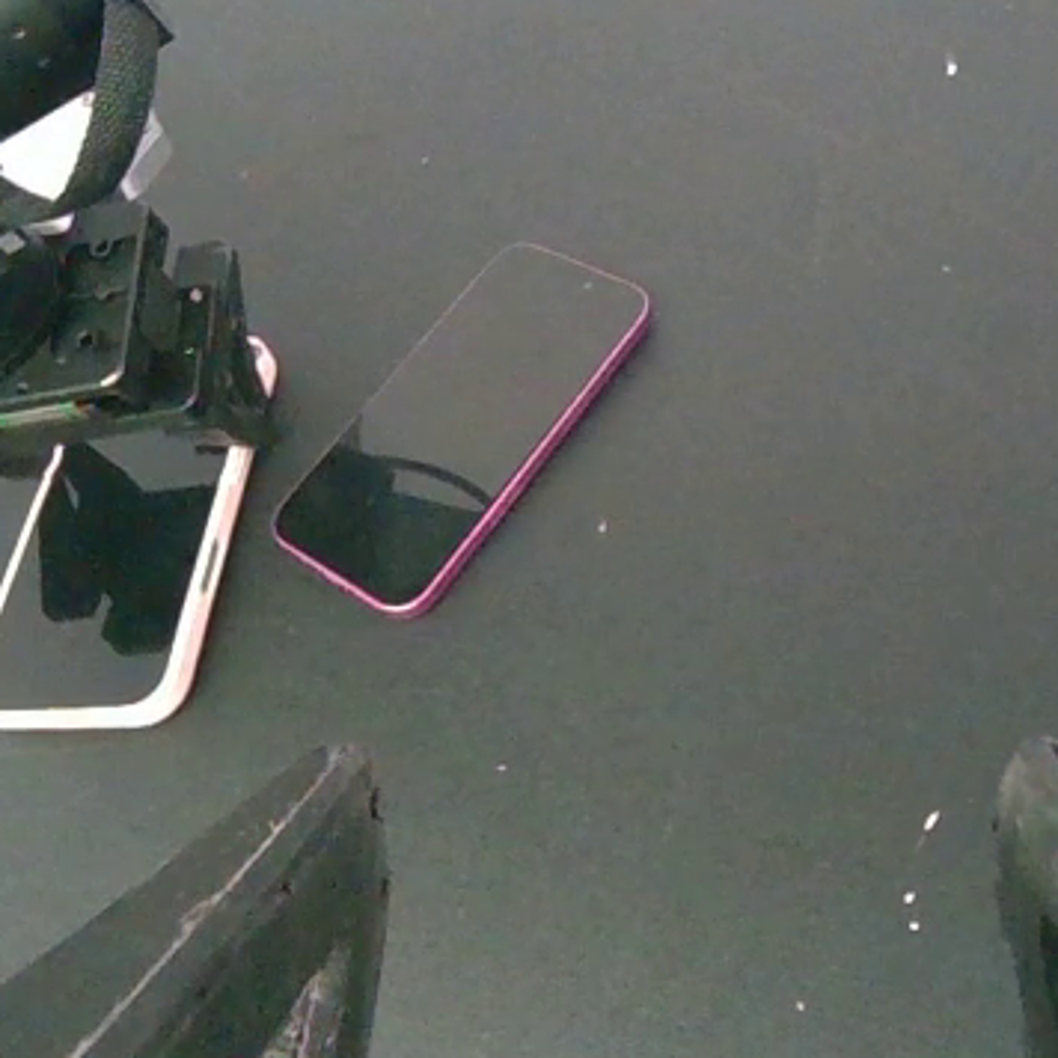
### Find the distance between the magenta phone at pixel <456, 432> and the pink phone case at pixel <628, 343>.
A: 4 centimeters
B: 7 centimeters
B

### What is the maximum extent of the magenta phone?
A: 15 centimeters
B: 95 centimeters
C: 51 centimeters
D: 27 centimeters
A

### depth of the magenta phone
A: 41 centimeters
B: 64 centimeters
A

### From the camera, how far is the pink phone case?
A: 67 centimeters
B: 42 centimeters
B

